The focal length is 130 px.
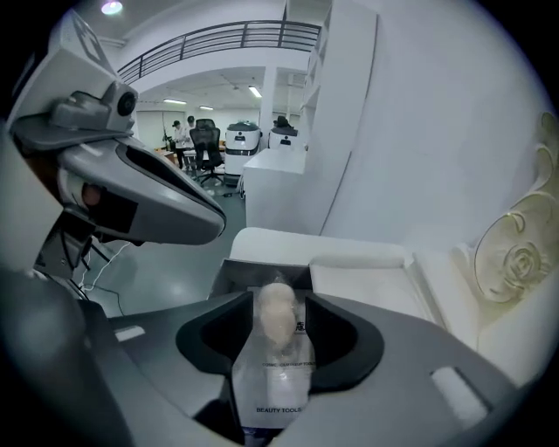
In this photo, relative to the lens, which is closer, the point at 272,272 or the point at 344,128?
the point at 272,272

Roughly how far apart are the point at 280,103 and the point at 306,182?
360.0 cm

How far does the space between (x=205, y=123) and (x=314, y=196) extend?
2192 millimetres

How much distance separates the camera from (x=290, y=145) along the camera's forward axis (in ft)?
5.634

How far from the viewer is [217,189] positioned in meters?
2.111

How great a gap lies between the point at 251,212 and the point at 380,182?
2.605 ft

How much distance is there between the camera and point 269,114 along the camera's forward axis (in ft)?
6.220

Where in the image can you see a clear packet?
(277,359)

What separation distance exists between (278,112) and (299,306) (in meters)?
4.211

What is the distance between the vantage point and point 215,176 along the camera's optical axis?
226.0 cm

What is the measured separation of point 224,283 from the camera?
13.9 cm

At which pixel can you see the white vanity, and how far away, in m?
(366, 278), 0.125 m

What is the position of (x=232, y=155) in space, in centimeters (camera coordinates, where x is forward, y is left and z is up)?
(191.7, 75.4, 113.0)

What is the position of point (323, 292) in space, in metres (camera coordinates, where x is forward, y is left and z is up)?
(0.112, -0.041, -0.062)

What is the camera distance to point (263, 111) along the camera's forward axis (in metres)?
1.874

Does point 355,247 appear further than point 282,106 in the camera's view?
No

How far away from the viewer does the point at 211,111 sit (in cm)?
257.8

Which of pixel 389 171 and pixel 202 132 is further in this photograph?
pixel 202 132

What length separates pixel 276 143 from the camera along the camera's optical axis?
1.723 meters
